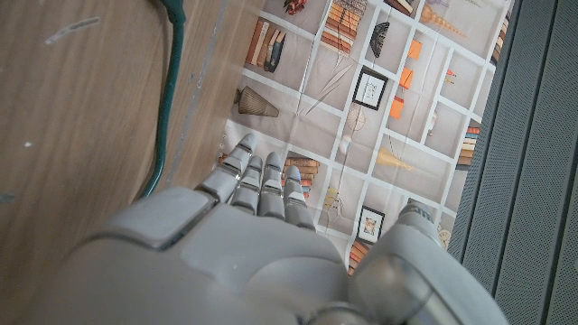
**Roughly how far is pixel (77, 118) from pixel (78, 175) in the actual scene in m?**
~0.042 m

**Who's farther from the camera here, pixel (134, 191) or pixel (530, 85)?**
pixel (530, 85)

**What distance is pixel (457, 251) from the camera at in m?**
~1.298 m

**Please tell me the depth of pixel (77, 118) as seen from the camera. (Unit: m)**
~0.139 m

**Camera distance of pixel (503, 157) in m?**
~1.225 m

**How do pixel (78, 175) and pixel (158, 90) compare, which is closer to the camera?**
pixel (78, 175)

